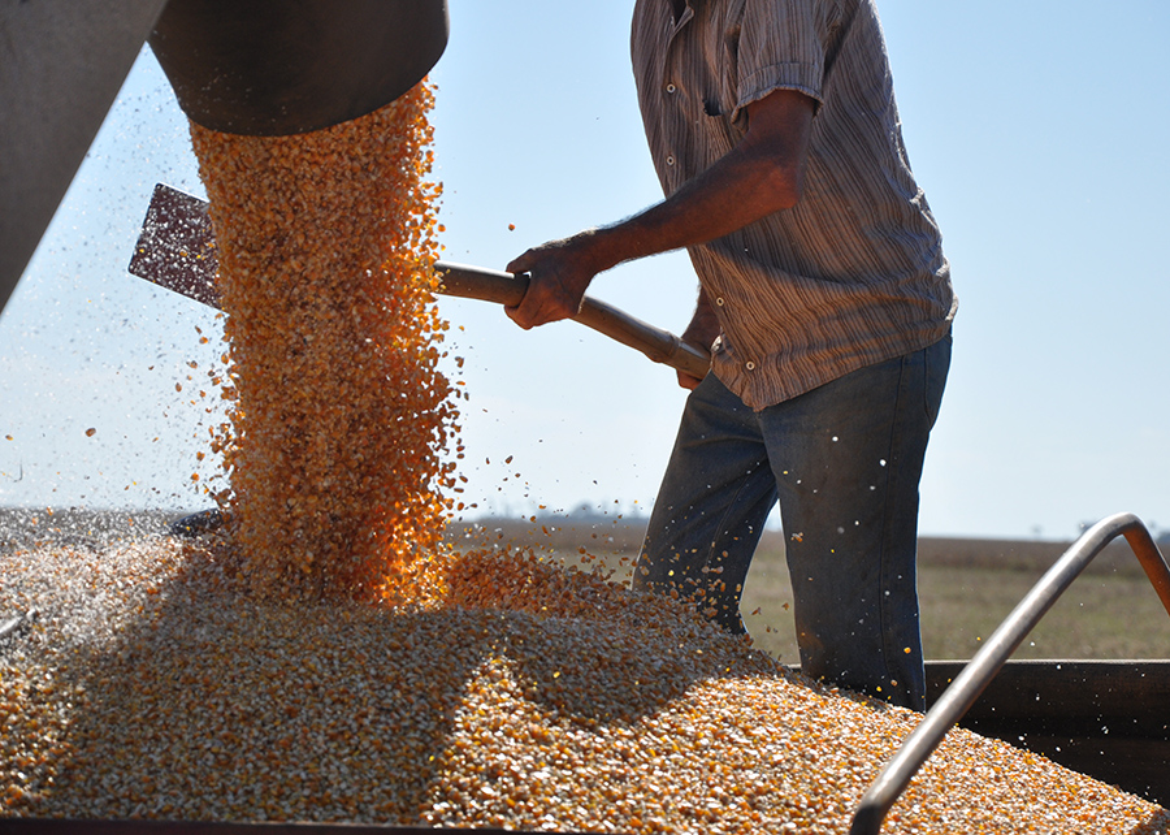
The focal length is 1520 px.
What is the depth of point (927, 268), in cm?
182.7
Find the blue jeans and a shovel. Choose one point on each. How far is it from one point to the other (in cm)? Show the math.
Blue jeans: pixel (820, 514), depth ≈ 182.5 cm
Shovel: pixel (195, 273), depth ≈ 182.9 cm
Difference in the image plane ≈ 80.7 cm
Depth difference = 182.9 - 182.5 = 0.4 cm
Straight-line distance = √(difference in the image plane² + depth difference²) = √(80.7² + 0.4²) = 80.7 cm
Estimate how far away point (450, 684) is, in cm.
146.0
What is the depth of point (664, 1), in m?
1.948
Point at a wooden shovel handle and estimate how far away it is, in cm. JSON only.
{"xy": [588, 316], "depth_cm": 198.9}
